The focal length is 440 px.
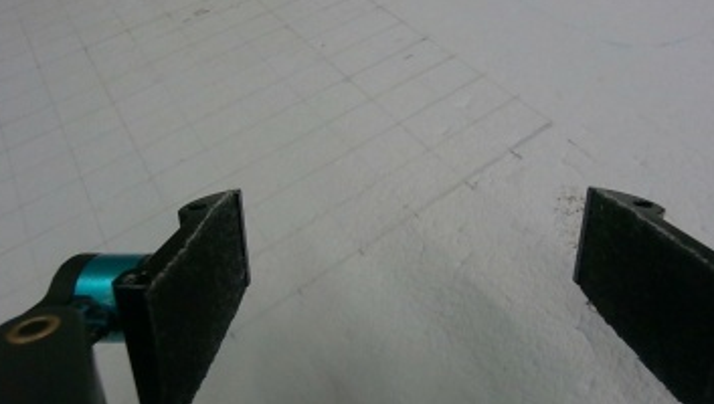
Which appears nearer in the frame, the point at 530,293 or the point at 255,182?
the point at 530,293

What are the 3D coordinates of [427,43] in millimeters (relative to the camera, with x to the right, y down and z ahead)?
(35, -78, 213)

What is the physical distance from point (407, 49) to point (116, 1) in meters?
0.187

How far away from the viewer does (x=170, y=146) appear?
186mm

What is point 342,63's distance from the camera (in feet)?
0.688

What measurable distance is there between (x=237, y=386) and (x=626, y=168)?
0.149m

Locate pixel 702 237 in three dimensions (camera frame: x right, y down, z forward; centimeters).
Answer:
(11.1, 1.1, 13.7)

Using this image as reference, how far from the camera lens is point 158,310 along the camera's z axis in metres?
0.065

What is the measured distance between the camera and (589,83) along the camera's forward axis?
18.5cm

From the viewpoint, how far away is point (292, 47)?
0.221m

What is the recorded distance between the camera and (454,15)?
226mm

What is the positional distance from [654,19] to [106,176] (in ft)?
0.854

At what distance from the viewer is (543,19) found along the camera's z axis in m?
0.216

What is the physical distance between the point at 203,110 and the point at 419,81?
98mm

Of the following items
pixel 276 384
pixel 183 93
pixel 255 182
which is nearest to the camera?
pixel 276 384

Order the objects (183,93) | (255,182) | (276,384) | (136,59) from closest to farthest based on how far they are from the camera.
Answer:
(276,384) → (255,182) → (183,93) → (136,59)

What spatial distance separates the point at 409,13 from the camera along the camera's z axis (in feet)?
0.757

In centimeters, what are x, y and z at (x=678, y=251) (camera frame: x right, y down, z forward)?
(5.2, 0.8, 6.9)

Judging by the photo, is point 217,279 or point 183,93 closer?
point 217,279

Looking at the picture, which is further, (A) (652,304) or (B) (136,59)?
(B) (136,59)

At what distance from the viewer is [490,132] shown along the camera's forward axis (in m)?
0.174
